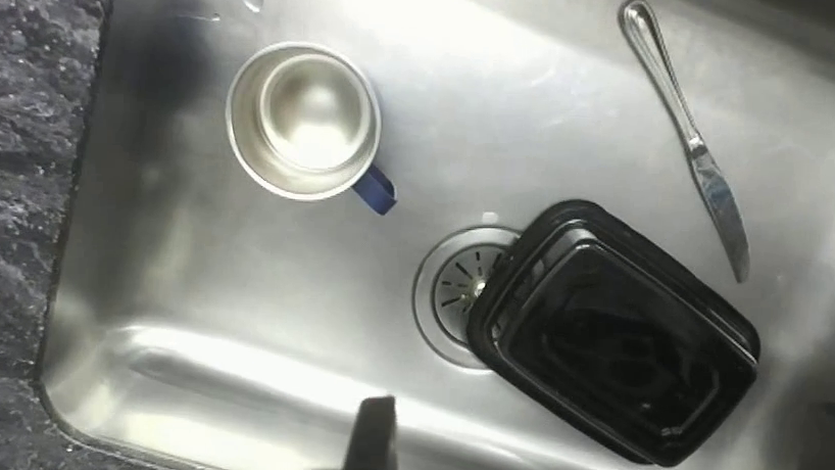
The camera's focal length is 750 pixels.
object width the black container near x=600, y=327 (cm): 14.4
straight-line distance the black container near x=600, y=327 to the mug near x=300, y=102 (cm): 26.3
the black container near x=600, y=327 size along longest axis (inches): 8.4
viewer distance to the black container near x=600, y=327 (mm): 551
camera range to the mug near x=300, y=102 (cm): 50.3
